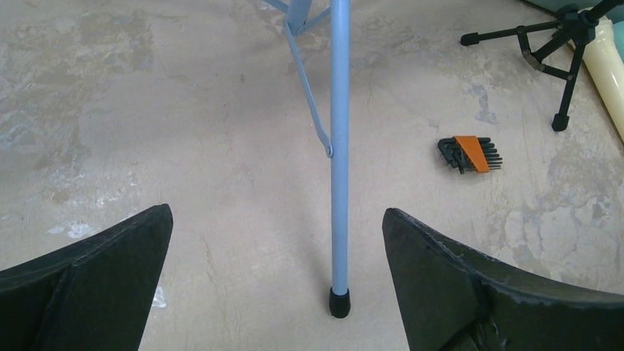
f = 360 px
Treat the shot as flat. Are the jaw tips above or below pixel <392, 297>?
Above
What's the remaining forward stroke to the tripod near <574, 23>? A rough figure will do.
About 0.30 m
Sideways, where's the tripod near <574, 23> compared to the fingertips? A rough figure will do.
0.33 m right
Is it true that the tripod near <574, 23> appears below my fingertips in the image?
No
